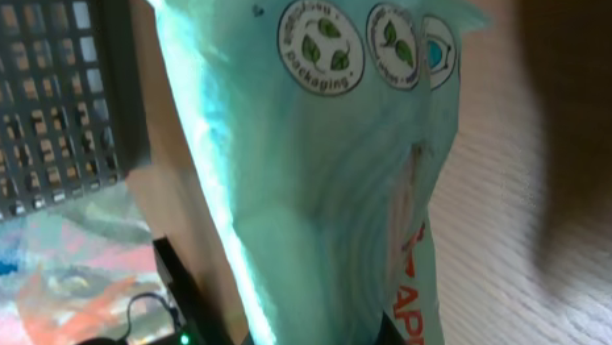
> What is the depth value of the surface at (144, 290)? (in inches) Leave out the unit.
44.8
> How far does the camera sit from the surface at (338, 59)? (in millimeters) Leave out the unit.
77
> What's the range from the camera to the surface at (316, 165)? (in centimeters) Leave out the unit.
7.4
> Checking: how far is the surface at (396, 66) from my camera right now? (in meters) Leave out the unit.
0.084
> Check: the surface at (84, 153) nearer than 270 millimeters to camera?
no
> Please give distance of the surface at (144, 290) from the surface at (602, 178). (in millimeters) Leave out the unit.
1195
